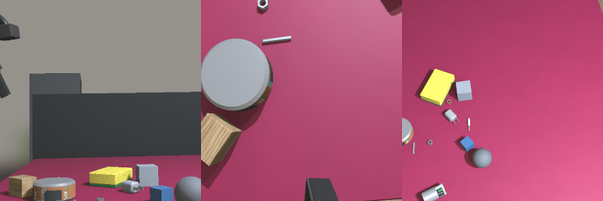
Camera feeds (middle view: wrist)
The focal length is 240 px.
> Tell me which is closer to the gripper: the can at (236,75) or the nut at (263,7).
can
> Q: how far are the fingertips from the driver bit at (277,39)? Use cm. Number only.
23.7
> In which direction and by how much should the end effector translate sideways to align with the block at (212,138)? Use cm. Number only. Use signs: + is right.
-5.5
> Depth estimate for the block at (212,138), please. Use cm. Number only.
27.4
